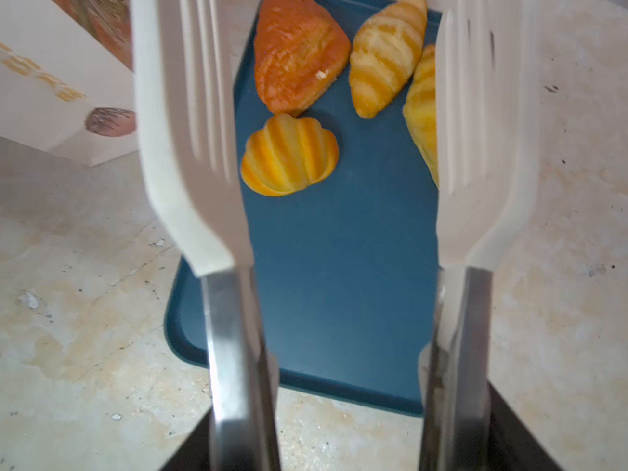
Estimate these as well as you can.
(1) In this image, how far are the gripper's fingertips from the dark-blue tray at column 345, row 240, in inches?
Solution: 8.7 inches
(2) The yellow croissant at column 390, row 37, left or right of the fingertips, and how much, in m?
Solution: right 0.040 metres
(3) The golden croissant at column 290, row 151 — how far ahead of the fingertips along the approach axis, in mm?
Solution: 202 millimetres
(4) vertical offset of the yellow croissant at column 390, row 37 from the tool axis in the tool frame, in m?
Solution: up 0.071 metres
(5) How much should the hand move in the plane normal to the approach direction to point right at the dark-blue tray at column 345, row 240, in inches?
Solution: left 0.2 inches, down 3.7 inches
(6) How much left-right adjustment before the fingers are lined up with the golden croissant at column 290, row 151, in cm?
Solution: left 5.0 centimetres
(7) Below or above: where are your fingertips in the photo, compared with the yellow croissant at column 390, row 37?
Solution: below
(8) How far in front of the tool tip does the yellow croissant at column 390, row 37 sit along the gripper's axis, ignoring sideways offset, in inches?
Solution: 10.8 inches
